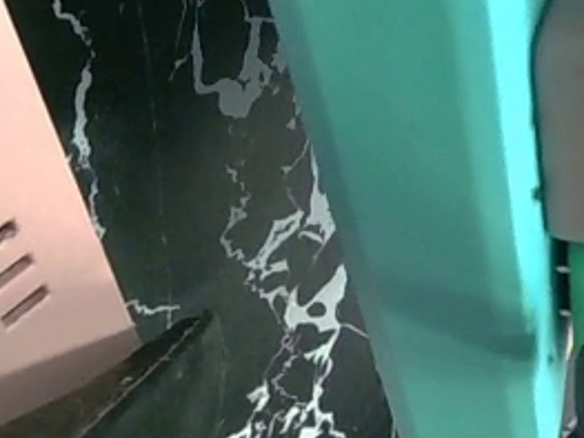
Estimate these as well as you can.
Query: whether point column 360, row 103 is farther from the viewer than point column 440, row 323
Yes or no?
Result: no
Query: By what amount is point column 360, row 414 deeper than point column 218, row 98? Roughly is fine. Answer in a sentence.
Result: The camera's distance to point column 360, row 414 is greater than its distance to point column 218, row 98 by 11 cm.
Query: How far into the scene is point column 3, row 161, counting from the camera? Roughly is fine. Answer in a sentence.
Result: Seen from the camera, point column 3, row 161 lies at a depth of 12 cm.
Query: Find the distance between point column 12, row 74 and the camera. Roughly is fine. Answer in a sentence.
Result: As far as I can tell, point column 12, row 74 is 11 cm from the camera.
